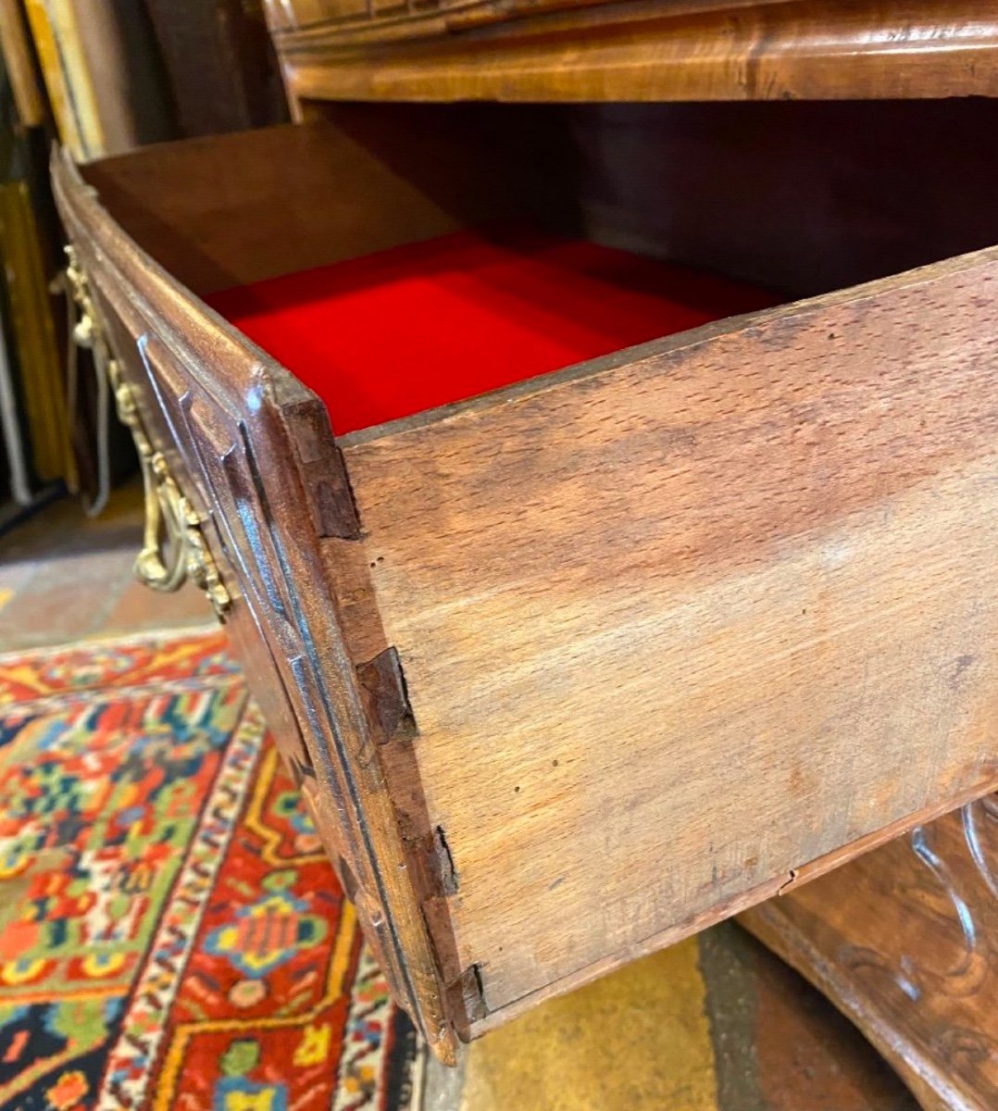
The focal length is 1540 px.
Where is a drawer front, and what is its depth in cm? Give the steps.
Location: (259, 561)
Edges: (66, 161), (453, 1041)
Span in the image = √((453 - 66)² + (1041 - 161)²) = 961 px
Real span ≈ 38.0 cm
Distance from the camera = focal length × real span / span in the image = 1540 × 38.0 / 961 = 60.9 cm
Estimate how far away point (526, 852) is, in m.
0.616
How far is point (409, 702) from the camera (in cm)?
57.5
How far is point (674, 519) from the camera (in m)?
0.585
